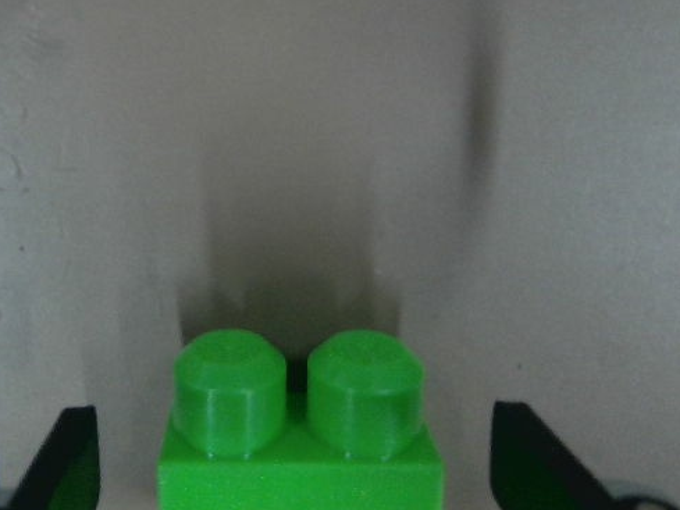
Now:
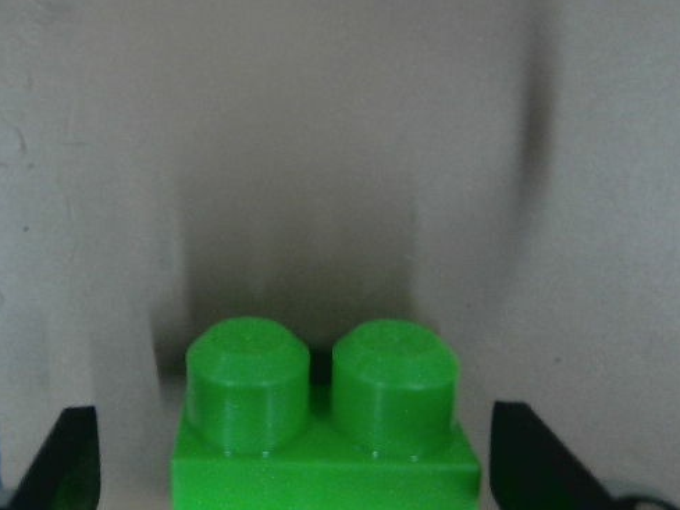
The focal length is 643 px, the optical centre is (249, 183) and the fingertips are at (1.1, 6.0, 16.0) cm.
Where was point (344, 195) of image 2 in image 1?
[314, 212]
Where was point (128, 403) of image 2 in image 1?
[118, 411]
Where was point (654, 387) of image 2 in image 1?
[610, 391]
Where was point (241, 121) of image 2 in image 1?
[220, 147]
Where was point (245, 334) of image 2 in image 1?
[225, 345]
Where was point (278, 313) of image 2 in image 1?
[257, 324]
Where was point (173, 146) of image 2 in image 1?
[158, 170]
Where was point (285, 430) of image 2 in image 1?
[263, 434]
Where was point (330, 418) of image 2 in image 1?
[306, 422]
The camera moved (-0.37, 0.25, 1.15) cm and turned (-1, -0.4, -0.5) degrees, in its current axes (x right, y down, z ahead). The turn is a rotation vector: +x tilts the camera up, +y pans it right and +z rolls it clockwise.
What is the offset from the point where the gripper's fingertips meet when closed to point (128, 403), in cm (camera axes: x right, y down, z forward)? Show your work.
In image 1: (118, 411)
Lens distortion: small
Without the rotation = (118, 411) rotated by (1, 0.4, 0.5) degrees = (122, 397)
Parallax in x = 122 - 128 = -6 px, too small to triangulate
Estimated depth ~ 16.4 cm
Right of the camera = (x - centre x) * depth / focal length = (128 - 249) * 16.4 / 643 = -3.1 cm
Down from the camera = (y - centre y) * depth / focal length = (403 - 183) * 16.4 / 643 = 5.6 cm
From the fingertips = (right, down, depth) - fingertips = (-3.1, 5.6, 16.4) - (1.1, 6.0, 16.0) = (-4.2, -0.4, 0.4) cm
If I closed now, would that point be between the fingertips? maybe
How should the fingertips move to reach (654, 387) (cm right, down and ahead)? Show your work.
In image 1: (610, 391)
Lens distortion: small
Without the rotation = (610, 391) rotated by (1, 0.4, 0.5) degrees = (612, 383)
Parallax in x = 612 - 654 = -42 px
Pixels from centre = 612 - 249 = 363 px
Depth = (focal length * move right - pixels from centre * move ahead) / parallax = (643 * (-0.37) - 363 * 1.15) / (-42) = (-237.91 - 417.45) / (-42) = -655.36 / (-42) = 15.6 cm
Right of the camera = (x - centre x) * depth / focal length = (654 - 249) * 15.6 / 643 = 9.8 cm
Down from the camera = (y - centre y) * depth / focal length = (387 - 183) * 15.6 / 643 = 4.9 cm
From the fingertips = (right, down, depth) - fingertips = (9.8, 4.9, 15.6) - (1.1, 6.0, 16.0) = (8.7, -1.1, -0.4) cm
If I closed now, would that point be between the fingertips? no
